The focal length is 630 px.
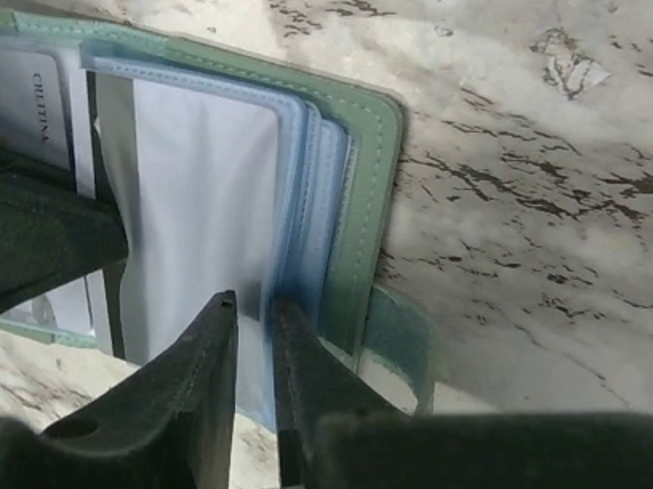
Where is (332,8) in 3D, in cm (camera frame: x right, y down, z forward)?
(0.1, -4.5, 11.7)

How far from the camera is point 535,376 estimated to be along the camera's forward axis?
0.432 ft

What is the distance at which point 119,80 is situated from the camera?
0.463ft

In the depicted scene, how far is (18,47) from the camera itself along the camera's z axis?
0.488 ft

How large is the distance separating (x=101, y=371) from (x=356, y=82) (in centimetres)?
15.8

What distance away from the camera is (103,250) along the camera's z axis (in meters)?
0.149

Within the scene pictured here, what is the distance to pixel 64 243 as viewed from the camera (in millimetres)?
143

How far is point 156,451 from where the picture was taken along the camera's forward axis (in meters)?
0.062

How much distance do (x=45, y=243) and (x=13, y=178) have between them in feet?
0.056

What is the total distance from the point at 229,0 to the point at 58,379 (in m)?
0.185

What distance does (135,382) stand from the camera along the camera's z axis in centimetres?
9.1

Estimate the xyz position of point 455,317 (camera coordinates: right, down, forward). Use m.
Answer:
(0.027, 0.015, 0.135)

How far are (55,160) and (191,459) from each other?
105 mm

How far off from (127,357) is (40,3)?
0.101 metres

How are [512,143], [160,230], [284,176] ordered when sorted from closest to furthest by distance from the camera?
[512,143] → [284,176] → [160,230]

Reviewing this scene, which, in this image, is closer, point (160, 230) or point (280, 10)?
point (280, 10)

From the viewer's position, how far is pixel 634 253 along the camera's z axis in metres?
0.110

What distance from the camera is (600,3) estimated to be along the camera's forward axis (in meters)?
0.096

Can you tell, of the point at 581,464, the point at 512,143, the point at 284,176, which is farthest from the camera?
the point at 284,176

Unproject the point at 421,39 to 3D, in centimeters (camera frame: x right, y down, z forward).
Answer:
(1.7, -3.6, 11.2)

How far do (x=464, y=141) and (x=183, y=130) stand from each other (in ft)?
0.203

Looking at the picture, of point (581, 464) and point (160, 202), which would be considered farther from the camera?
point (160, 202)

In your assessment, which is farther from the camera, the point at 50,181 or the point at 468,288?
the point at 50,181
